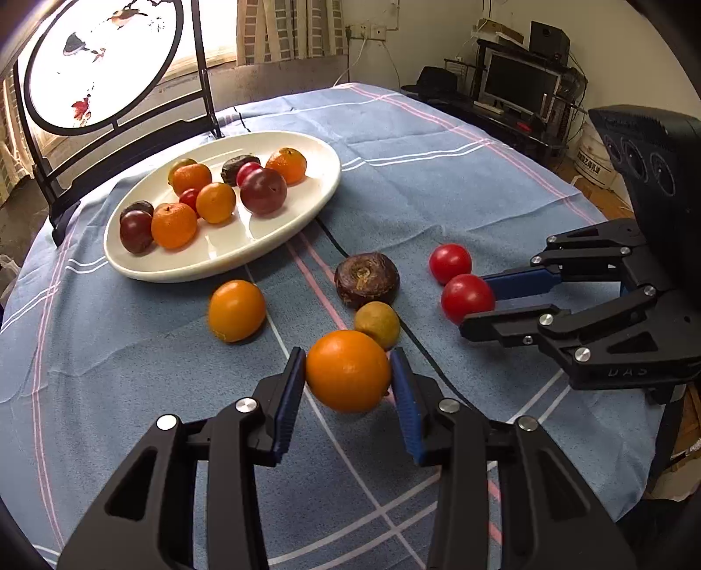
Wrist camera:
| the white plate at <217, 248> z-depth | 20.3 centimeters |
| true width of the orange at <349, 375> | 3.5 centimeters |
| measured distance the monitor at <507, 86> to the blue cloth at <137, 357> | 168.6 centimeters |
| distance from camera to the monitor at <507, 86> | 92.3 centimeters |
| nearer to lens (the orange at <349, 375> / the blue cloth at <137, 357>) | The orange |
